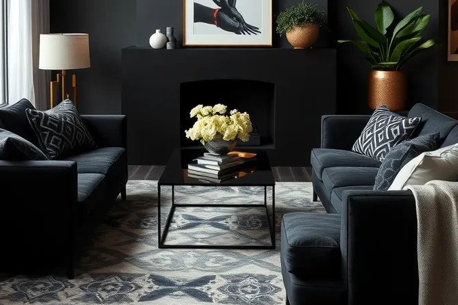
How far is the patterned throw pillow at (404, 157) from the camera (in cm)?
325.2
